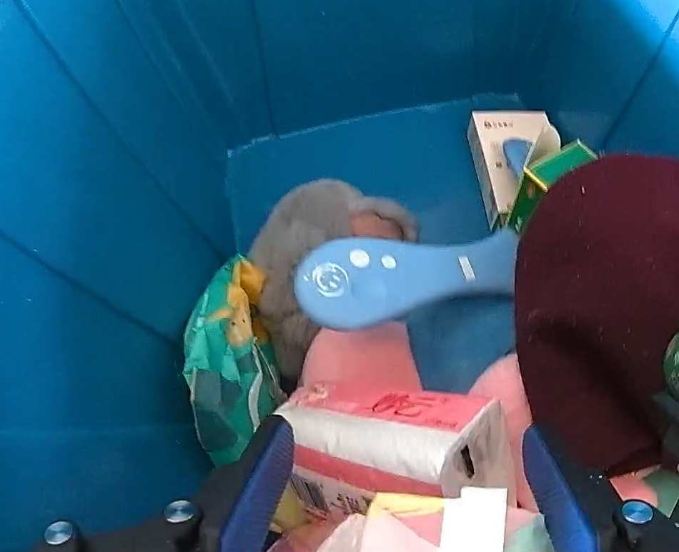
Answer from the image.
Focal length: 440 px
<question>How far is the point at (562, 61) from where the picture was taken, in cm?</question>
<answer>Depth: 29.3 cm.</answer>
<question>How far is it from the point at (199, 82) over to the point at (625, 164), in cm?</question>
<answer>Somewhere around 29.8 cm.</answer>
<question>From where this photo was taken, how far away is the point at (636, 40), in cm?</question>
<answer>It's roughly 20.5 cm from the lens.</answer>
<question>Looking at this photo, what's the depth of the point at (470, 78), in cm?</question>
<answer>35.9 cm, roughly.</answer>
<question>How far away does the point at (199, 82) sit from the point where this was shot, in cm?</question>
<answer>Approximately 31.1 cm.</answer>
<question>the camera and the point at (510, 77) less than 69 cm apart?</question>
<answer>Yes.</answer>
